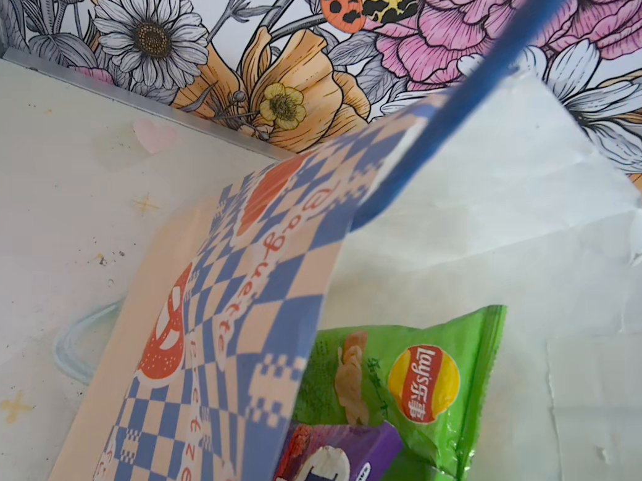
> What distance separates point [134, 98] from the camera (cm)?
49.7
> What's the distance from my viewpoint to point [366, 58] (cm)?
48.6
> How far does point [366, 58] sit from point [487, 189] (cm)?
28.9
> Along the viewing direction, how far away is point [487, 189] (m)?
0.248
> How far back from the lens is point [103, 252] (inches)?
14.6
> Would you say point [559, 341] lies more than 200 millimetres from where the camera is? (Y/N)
Y
